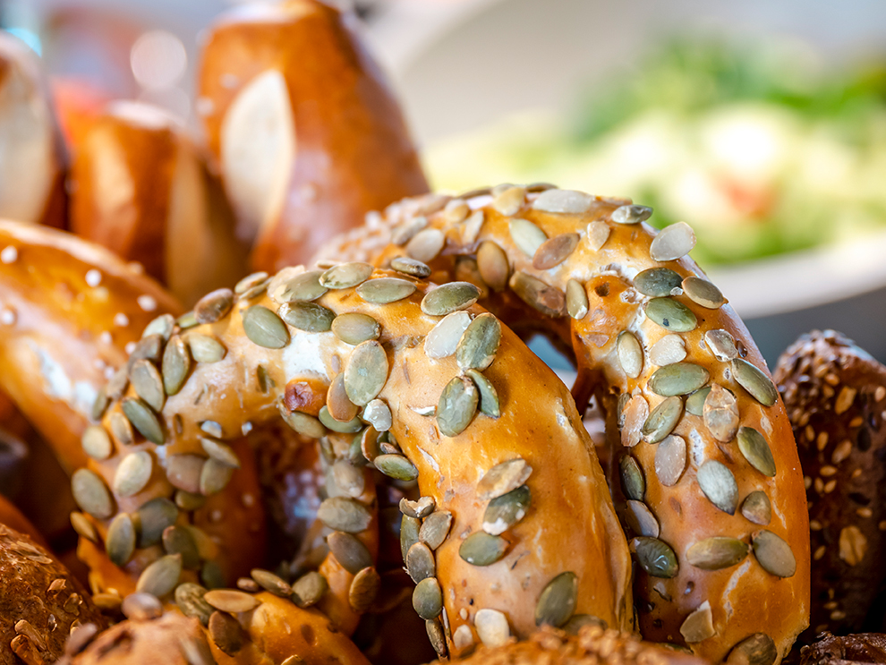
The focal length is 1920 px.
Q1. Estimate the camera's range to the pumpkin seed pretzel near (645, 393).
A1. 12.7 in

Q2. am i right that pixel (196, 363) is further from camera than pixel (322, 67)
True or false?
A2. false

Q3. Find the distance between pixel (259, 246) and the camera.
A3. 16.3 in

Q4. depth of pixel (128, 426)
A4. 13.7 in

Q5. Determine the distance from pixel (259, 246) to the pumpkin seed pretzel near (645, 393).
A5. 4.7 in

